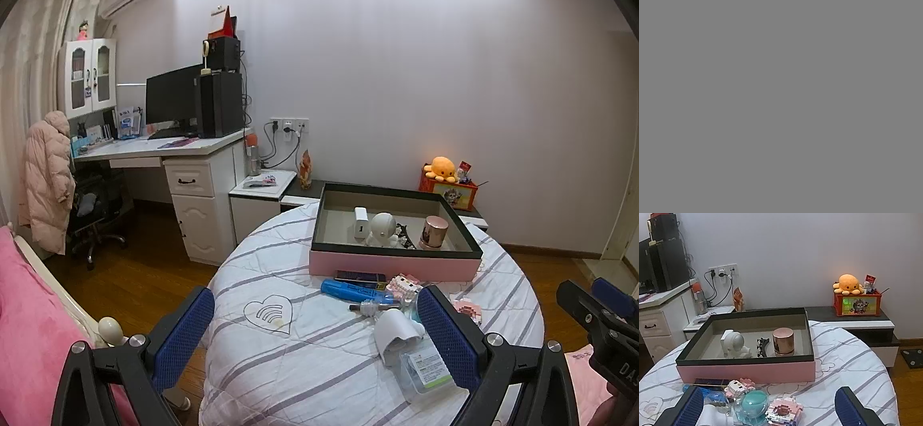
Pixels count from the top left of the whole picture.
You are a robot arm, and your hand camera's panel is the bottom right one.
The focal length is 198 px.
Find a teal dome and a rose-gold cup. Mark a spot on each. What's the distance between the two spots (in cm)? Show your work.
Teal dome: pixel (754, 403), depth ≈ 30.6 cm
Rose-gold cup: pixel (783, 341), depth ≈ 41.4 cm
Difference in the image plane ≈ 11.0 cm
Depth difference = 41.4 − 30.6 = 10.8 cm
Straight-line distance = √(difference in the image plane² + depth difference²) = √(11.0² + 10.8²) = 15.4 cm
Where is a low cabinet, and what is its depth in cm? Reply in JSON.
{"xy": [855, 320], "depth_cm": 123.7}
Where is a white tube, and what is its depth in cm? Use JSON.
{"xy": [711, 417], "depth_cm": 26.2}
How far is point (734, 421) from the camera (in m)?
0.303
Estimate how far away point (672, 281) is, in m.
1.310
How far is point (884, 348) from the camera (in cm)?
118.5
